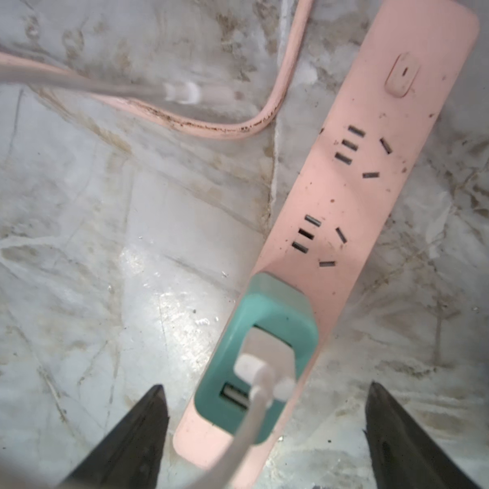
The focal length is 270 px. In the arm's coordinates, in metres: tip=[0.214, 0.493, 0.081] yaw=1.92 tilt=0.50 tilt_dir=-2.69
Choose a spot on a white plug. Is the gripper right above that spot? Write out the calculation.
White plug: at (255, 363)
Spot straight below the gripper: (274, 343)
Error right in the picture ≈ -0.003 m
Error up in the picture ≈ 0.019 m (measured parallel to the ground, though from here the point appears below the landing spot)
Picture right, in the arm's axes = (cos(yaw), sin(yaw)) = (cos(1.92), sin(1.92)) = (-0.342, 0.940)
Picture up, in the arm's axes = (-sin(yaw), cos(yaw)) = (-0.940, -0.342)
Move = error right · picture right + error up · picture up = -0.003 · (-0.342, 0.940) + 0.019 · (-0.940, -0.342) = (-0.017, -0.009) m
New position = tip + move = (0.214, 0.493) + (-0.017, -0.009) = (0.197, 0.484) m
Length of the move = √((-0.017)² + (-0.009)²) = 0.019 m
Lined up (within 0.02 m)? 0.019 < 0.02, so yes
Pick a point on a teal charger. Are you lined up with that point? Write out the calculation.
Teal charger: at (276, 305)
Spot straight below the gripper: (274, 343)
Error right in the picture ≈ 0.003 m
Error up in the picture ≈ 0.032 m
Picture right, in the arm's axes = (cos(yaw), sin(yaw)) = (cos(1.92), sin(1.92)) = (-0.342, 0.940)
Picture up, in the arm's axes = (-sin(yaw), cos(yaw)) = (-0.940, -0.342)
Move = error right · picture right + error up · picture up = 0.003 · (-0.342, 0.940) + 0.032 · (-0.940, -0.342) = (-0.031, -0.008) m
New position = tip + move = (0.214, 0.493) + (-0.031, -0.008) = (0.183, 0.485) m
Length of the move = √((-0.031)² + (-0.008)²) = 0.032 m
Lined up (within 0.02 m)? 0.032 ≥ 0.02, so no
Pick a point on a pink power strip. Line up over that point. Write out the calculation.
Pink power strip: at (368, 169)
Spot straight below the gripper: (274, 343)
Error right in the picture ≈ 0.043 m
Error up in the picture ≈ 0.082 m
Picture right, in the arm's axes = (cos(yaw), sin(yaw)) = (cos(1.92), sin(1.92)) = (-0.342, 0.940)
Picture up, in the arm's axes = (-sin(yaw), cos(yaw)) = (-0.940, -0.342)
Move = error right · picture right + error up · picture up = 0.043 · (-0.342, 0.940) + 0.082 · (-0.940, -0.342) = (-0.092, 0.012) m
New position = tip + move = (0.214, 0.493) + (-0.092, 0.012) = (0.122, 0.505) m
Length of the move = √((-0.092)² + 0.012²) = 0.093 m
Lined up already (within 0.02 m)? 0.093 ≥ 0.02, so no
